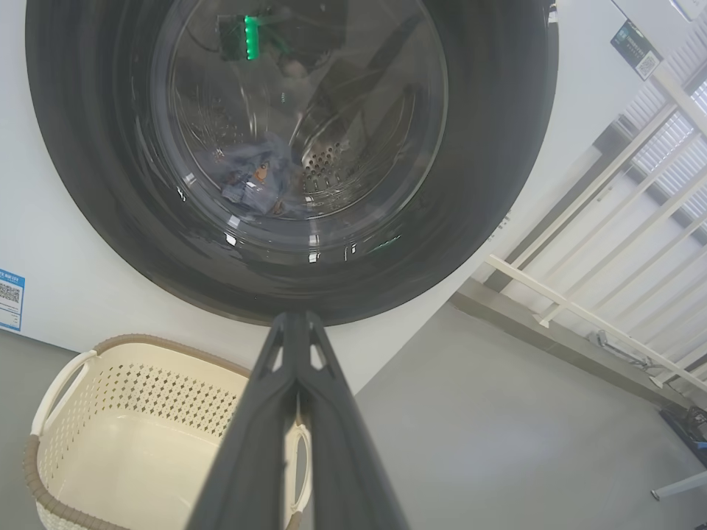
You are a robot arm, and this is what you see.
Prompt: Give me the depth of the spot at pixel (393, 222).
Response: 422 mm

Prompt: closer one? the white railing located at (609, 324) / the spot at pixel (425, 73)
Response: the spot at pixel (425, 73)

Prompt: At what distance from the camera does the spot at pixel (151, 260) appear?
Response: 368 mm

